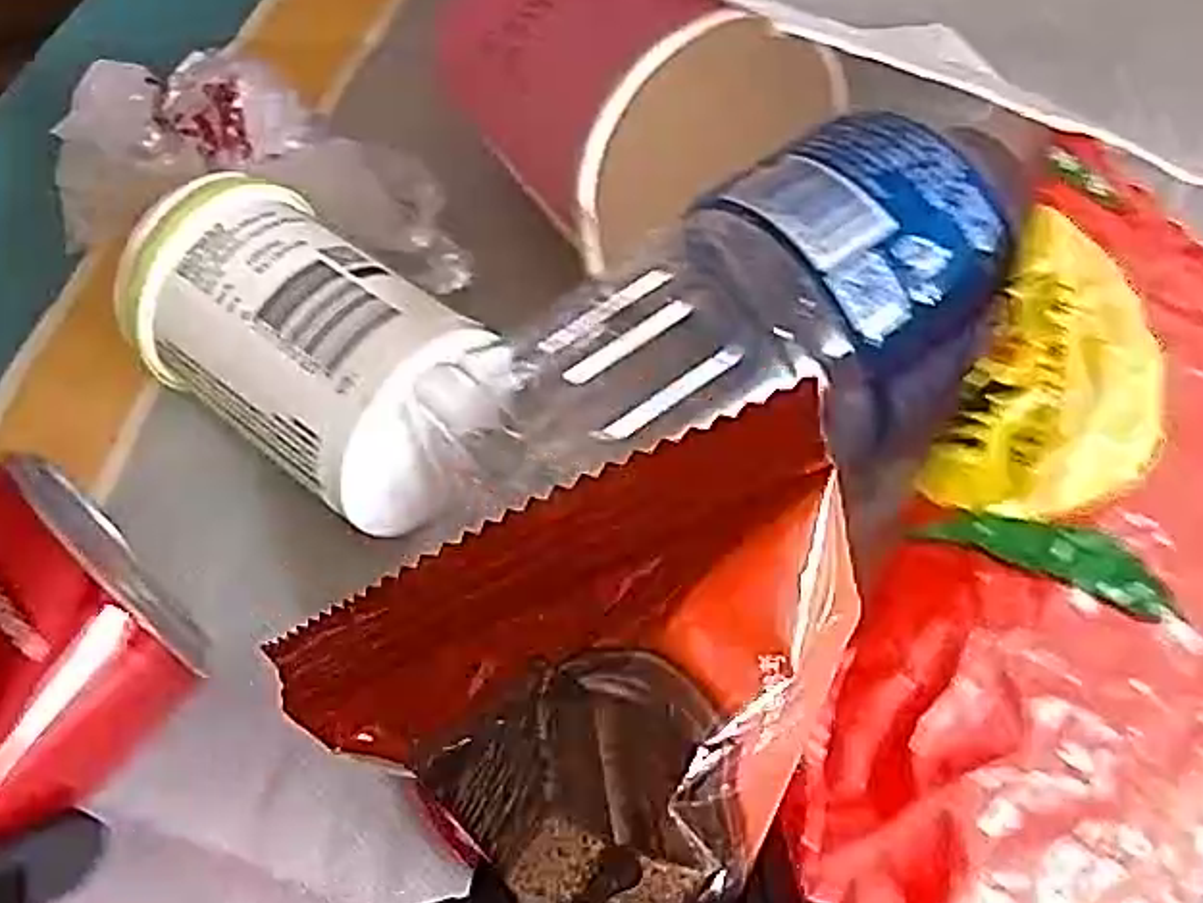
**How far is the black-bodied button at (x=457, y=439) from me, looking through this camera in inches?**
not in the image

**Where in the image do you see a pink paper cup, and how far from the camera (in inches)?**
(x=632, y=103), 8.7 inches

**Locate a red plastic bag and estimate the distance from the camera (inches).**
(x=1055, y=678), 7.0 inches

